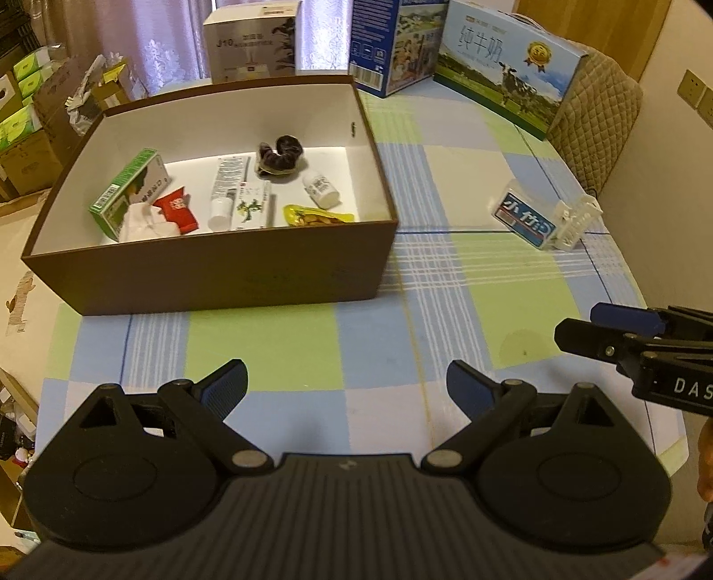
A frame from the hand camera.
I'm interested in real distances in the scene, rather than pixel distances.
Q1. From the spot at (440,386), how far is the spot at (306,242)? Tell me briefly.
A1. About 17.7 cm.

Q2. From the spot at (358,412), how far is the spot at (152,92)? Tell me briefly.
A2. About 174.9 cm.

Q3. From the spot at (269,34), how far is the spot at (364,400)? Tell me briefly.
A3. About 47.3 cm.

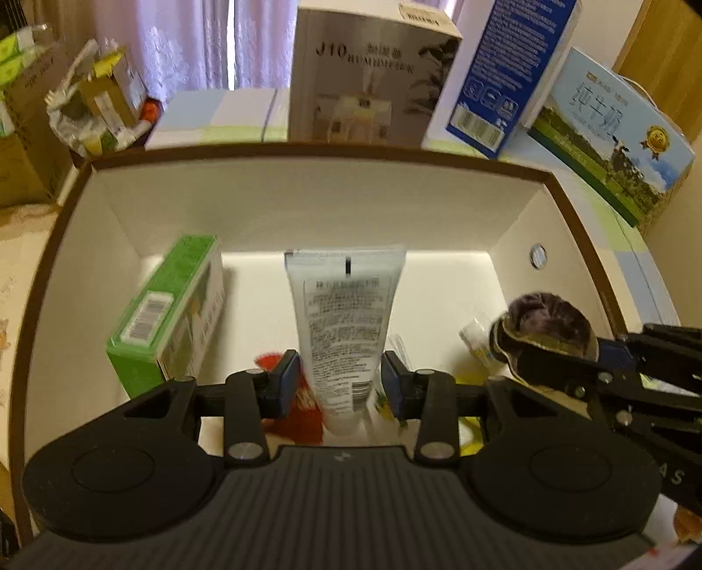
Q4. From the spot at (519,277), how far is the spot at (546,34)? Tell me briefly.
A4. About 29.4 cm.

Q5. From the spot at (246,402), how far is the spot at (448,320)? Tell me briefly.
A5. About 22.0 cm.

Q6. From the spot at (213,310), how far is the spot at (466,147)? Tell me briefly.
A6. About 39.9 cm.

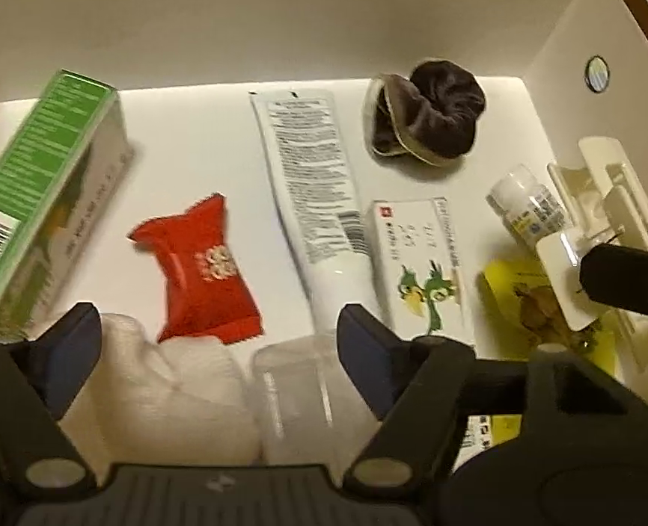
Q7. From the spot at (311,135), how far is the spot at (96,279)? Tell me briefly.
A7. About 13.0 cm.

Q8. From the spot at (132,36), how far is the spot at (406,139)? Tell me briefly.
A8. About 14.3 cm.

Q9. From the spot at (444,211), how far is the spot at (138,456)? Tell me briefly.
A9. About 17.3 cm.

